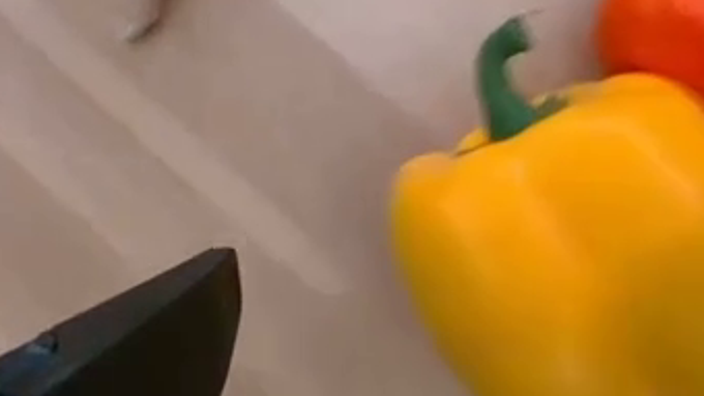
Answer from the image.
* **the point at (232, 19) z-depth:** 7.9 inches
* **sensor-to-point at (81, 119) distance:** 8.5 inches
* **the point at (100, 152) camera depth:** 8.5 inches
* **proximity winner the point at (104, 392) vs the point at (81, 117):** the point at (104, 392)
